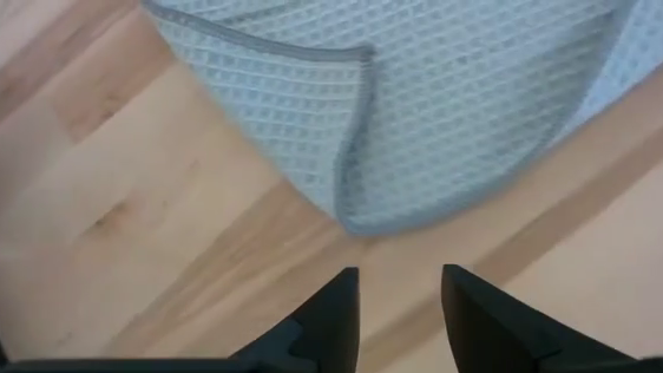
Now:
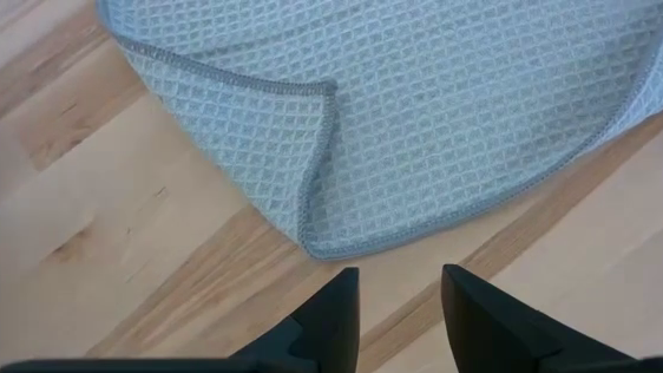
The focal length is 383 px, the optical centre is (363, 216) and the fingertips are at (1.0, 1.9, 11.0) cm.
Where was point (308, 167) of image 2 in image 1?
[344, 138]
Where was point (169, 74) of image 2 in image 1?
[199, 42]
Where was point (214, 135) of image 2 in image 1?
[246, 106]
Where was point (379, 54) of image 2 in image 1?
[418, 14]
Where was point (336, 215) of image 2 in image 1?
[374, 189]
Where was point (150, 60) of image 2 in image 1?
[179, 27]
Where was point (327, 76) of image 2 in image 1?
[365, 40]
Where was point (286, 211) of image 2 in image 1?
[321, 186]
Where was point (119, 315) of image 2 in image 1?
[157, 289]
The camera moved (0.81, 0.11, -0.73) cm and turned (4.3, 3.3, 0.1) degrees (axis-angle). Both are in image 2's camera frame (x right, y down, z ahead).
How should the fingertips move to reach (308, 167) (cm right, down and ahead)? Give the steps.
Match in image 1: (344, 138)
Lens distortion: small
Corrected for the turn = (344, 138) rotated by (-4.3, -3.3, -0.1) degrees = (322, 167)
Parallax in x = 322 - 308 = 14 px
Pixels from centre = 322 - 363 = -41 px
Depth = (focal length * move right - pixels from centre * move ahead) / parallax = (383 * 0.81 - (-41) * (-0.73)) / 14 = (310.23 - 29.93) / 14 = 280.3 / 14 = 20.0 cm
Right of the camera = (x - centre x) * depth / focal length = (308 - 363) * 20.0 / 383 = -2.9 cm
Down from the camera = (y - centre y) * depth / focal length = (167 - 216) * 20.0 / 383 = -2.6 cm
From the fingertips = (right, down, depth) - fingertips = (-2.9, -2.6, 20.0) - (1.0, 1.9, 11.0) = (-3.9, -4.5, 9.0) cm
Would the fingertips close on that exact spot? no
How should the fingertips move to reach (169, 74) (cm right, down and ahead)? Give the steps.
Match in image 1: (199, 42)
Lens distortion: small
Corrected for the turn = (199, 42) rotated by (-4.3, -3.3, -0.1) degrees = (178, 72)
Parallax in x = 178 - 169 = 9 px, too small to triangulate
Estimated depth ~ 19.5 cm
Right of the camera = (x - centre x) * depth / focal length = (169 - 363) * 19.5 / 383 = -9.9 cm
Down from the camera = (y - centre y) * depth / focal length = (74 - 216) * 19.5 / 383 = -7.2 cm
From the fingertips = (right, down, depth) - fingertips = (-9.9, -7.2, 19.5) - (1.0, 1.9, 11.0) = (-10.9, -9.1, 8.5) cm
Would the fingertips close on that exact spot? no
